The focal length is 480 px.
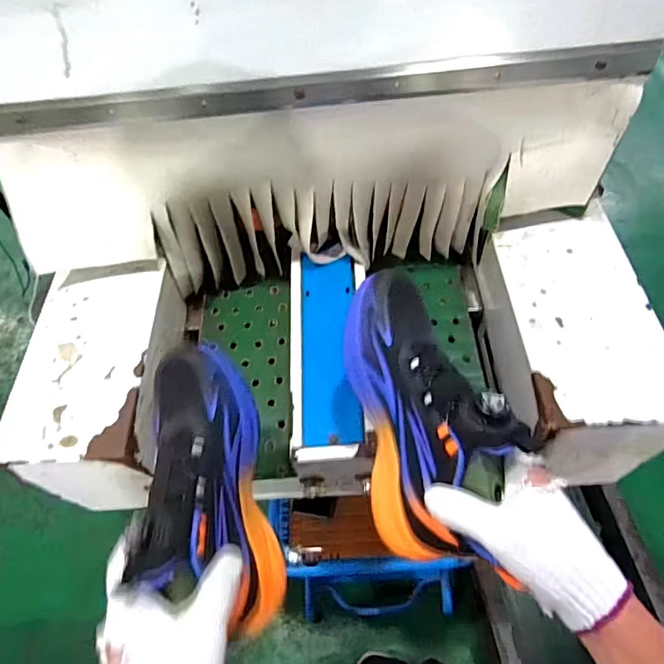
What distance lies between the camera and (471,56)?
472mm

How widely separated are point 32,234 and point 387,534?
53.2cm

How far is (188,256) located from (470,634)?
1203mm

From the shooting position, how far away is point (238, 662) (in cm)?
123.6

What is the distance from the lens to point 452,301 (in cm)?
66.4

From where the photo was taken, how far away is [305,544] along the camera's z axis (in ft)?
2.736

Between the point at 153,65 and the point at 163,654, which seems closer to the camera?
the point at 163,654

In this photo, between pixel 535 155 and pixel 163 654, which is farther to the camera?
pixel 535 155

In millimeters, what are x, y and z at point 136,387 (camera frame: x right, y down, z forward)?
(-219, 62, 533)

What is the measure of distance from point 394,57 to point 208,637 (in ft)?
1.741

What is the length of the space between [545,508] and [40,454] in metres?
0.485

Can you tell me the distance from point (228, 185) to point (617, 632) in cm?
55.6

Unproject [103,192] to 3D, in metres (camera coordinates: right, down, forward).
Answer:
(-0.274, -0.167, 0.569)

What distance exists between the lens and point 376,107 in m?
0.507

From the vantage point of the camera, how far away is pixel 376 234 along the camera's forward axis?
2.151 ft

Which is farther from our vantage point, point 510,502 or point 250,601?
point 250,601

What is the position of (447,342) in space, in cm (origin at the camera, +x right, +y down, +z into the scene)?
(15.3, 1.4, 62.9)

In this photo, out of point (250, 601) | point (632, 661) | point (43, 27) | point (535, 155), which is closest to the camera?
point (632, 661)

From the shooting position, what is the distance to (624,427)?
0.465 metres

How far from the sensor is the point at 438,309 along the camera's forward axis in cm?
66.1

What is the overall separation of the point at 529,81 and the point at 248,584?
54.9 cm

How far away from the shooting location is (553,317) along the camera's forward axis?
20.80 inches

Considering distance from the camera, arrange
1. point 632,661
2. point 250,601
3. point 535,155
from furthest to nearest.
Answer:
point 535,155
point 250,601
point 632,661
